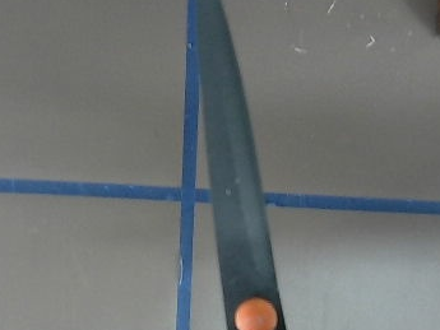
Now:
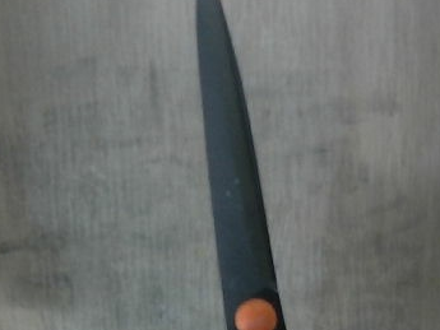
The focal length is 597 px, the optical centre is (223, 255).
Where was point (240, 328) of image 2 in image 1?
moved
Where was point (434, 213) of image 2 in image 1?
out of view
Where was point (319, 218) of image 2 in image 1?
out of view
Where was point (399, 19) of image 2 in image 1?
out of view
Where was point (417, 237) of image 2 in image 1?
out of view
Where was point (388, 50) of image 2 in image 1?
out of view
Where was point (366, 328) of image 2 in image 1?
out of view
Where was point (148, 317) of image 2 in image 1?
out of view
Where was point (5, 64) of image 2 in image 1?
out of view
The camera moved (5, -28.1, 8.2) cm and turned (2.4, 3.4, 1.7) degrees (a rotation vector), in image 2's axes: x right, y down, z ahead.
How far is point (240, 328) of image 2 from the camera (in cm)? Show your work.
In image 1: it moved, so can't triangulate
Estimated depth ~ 14.4 cm
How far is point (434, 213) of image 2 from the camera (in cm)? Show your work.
In image 1: out of view, so can't triangulate
Estimated depth ~ 17.9 cm
